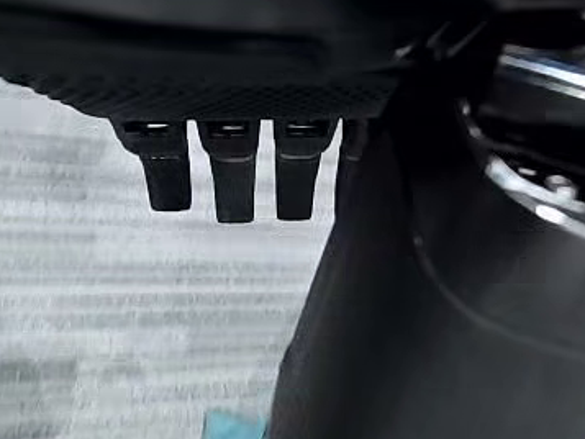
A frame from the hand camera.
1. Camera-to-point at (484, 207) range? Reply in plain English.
Looks like 5.6 centimetres.
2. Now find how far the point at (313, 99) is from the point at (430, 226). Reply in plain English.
About 3.1 centimetres.
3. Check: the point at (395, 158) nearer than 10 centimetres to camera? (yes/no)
Yes
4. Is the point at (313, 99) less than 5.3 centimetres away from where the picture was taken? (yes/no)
No
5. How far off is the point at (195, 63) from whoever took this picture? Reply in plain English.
7.0 centimetres or so.
